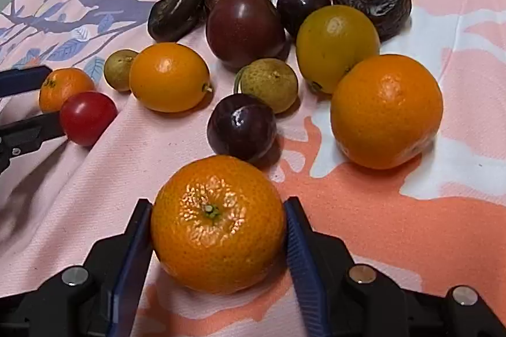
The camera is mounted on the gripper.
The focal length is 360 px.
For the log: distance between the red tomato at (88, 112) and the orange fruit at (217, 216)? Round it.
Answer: about 12 centimeters
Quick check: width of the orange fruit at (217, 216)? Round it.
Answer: about 4 centimeters
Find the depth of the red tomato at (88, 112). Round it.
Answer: about 19 centimeters
